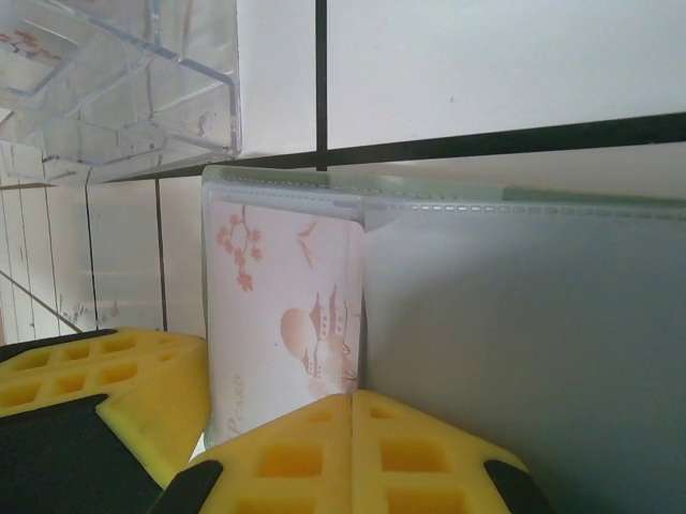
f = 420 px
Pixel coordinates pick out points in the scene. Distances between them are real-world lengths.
dist the spot at column 583, row 56 to the spot at column 50, row 322:
404 mm.
depth order the spot at column 227, row 351 vs the spot at column 586, row 384 - farther:
The spot at column 227, row 351.
depth of the spot at column 548, row 381:
69 mm.
estimated depth of the spot at column 394, row 312:
86 mm.
camera proximity the spot at column 50, row 322 vs the spot at column 568, row 24:
The spot at column 568, row 24.
sensor-to-spot at column 583, row 56 distance:
64 mm.
